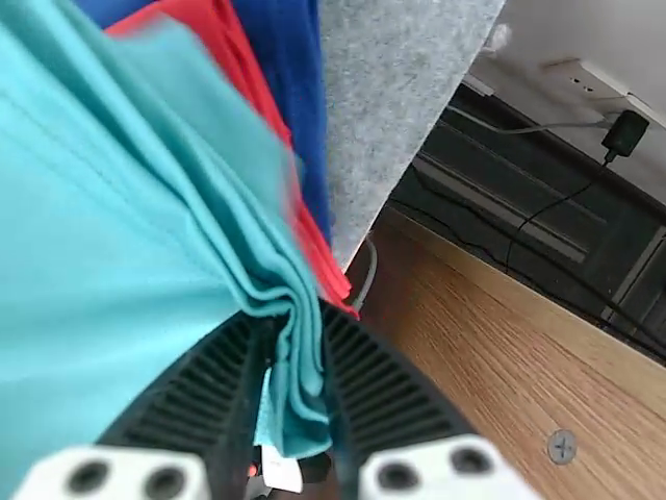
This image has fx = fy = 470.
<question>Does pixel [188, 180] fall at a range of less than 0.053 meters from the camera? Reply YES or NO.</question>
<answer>NO</answer>
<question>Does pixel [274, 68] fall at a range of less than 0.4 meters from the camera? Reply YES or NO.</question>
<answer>YES</answer>
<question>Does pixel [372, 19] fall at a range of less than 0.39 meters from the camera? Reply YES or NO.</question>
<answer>YES</answer>
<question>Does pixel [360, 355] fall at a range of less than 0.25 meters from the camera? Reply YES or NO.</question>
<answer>YES</answer>
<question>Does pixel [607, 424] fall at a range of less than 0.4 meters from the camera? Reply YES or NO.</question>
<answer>YES</answer>
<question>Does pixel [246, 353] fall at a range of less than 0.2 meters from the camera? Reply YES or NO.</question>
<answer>YES</answer>
